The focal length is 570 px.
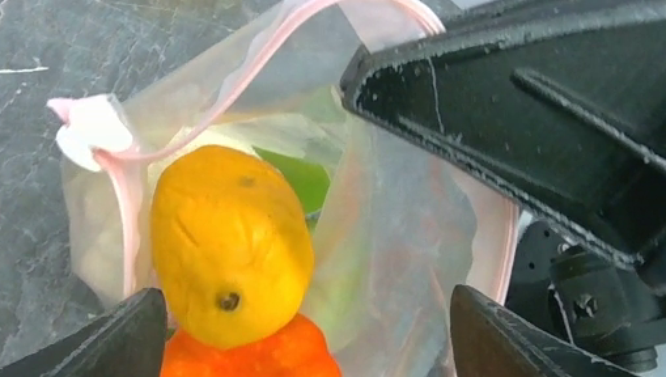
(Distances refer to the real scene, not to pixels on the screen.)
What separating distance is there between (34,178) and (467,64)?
0.348 meters

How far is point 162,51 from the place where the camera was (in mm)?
455

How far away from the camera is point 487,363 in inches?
4.54

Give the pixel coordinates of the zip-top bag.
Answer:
(390,240)

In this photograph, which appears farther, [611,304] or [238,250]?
[611,304]

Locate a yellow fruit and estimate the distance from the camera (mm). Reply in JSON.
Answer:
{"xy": [230, 240], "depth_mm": 166}

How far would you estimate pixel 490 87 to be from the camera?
0.405 feet

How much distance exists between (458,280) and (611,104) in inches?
2.45

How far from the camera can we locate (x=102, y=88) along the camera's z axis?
42.4cm

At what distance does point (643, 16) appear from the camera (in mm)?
112

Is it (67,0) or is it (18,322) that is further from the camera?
(67,0)

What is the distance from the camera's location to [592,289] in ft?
1.199

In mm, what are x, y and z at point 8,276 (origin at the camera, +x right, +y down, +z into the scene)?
(-207, 56, 349)

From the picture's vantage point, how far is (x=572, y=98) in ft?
0.411

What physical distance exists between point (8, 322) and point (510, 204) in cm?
32.5

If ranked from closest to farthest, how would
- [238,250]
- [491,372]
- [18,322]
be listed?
[491,372] < [238,250] < [18,322]

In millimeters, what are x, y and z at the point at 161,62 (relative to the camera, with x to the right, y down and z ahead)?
(-136, -100, 451)

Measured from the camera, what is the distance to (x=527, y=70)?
122mm

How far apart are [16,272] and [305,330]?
23.6 cm
